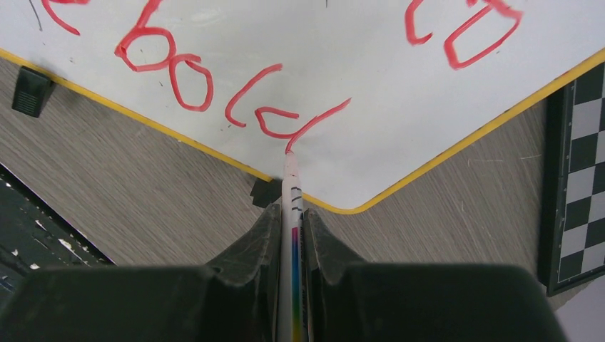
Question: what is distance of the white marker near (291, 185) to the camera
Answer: It's about 5.8 inches away.

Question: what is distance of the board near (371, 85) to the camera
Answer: It's about 6.2 inches away.

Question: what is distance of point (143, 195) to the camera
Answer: It's about 9.7 inches away.

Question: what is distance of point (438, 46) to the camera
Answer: It's about 5.5 inches away.

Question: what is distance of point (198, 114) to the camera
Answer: It's about 7.5 inches away.

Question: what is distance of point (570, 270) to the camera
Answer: It's about 14.5 inches away.

